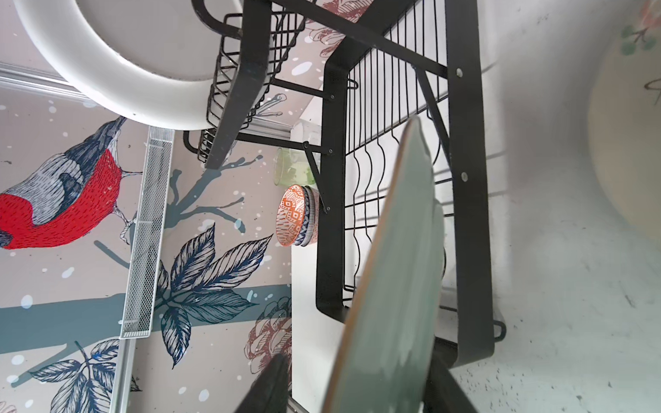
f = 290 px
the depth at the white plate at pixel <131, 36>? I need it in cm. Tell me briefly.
In this image, the depth of the white plate at pixel <131, 36> is roughly 26.0 centimeters.
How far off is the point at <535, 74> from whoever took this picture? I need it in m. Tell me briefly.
The depth of the point at <535, 74> is 0.249 meters.
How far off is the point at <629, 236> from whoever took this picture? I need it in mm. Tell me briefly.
The estimated depth of the point at <629, 236> from the camera is 185 millimeters.
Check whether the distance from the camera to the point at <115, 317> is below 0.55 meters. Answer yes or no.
no
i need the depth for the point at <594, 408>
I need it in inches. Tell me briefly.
The point at <594, 408> appears at a camera distance of 7.8 inches.
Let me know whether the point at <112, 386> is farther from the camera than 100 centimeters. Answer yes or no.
no
